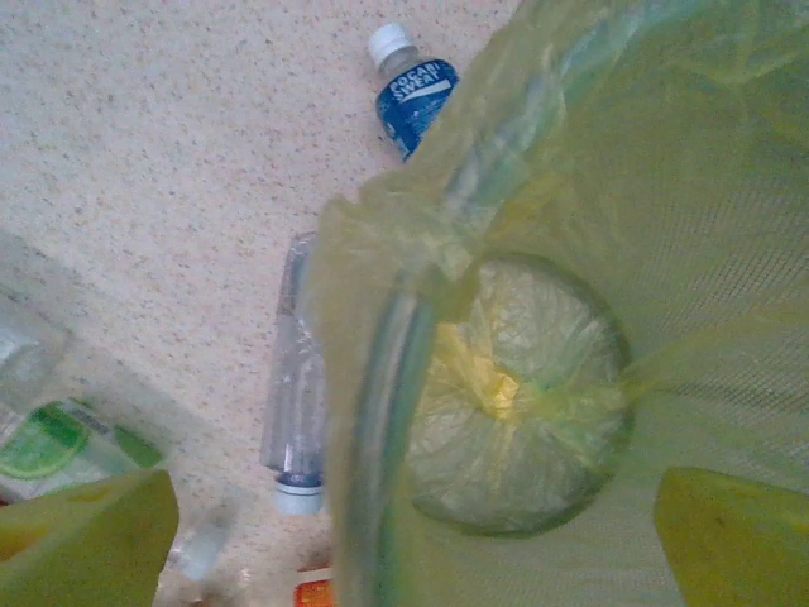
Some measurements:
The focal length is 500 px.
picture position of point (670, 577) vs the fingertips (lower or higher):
lower
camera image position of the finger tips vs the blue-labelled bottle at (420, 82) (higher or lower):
lower
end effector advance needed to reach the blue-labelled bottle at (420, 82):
12 inches
